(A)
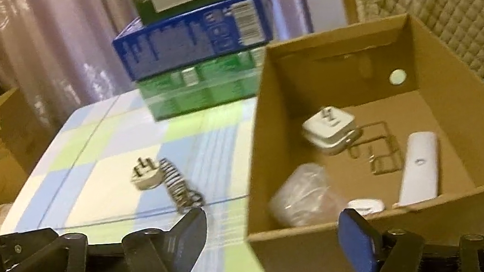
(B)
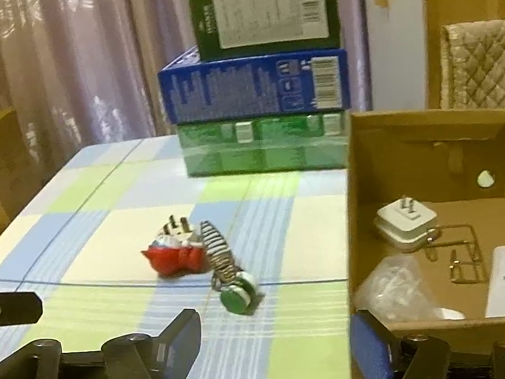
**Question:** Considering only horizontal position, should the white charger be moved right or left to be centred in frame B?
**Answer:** left

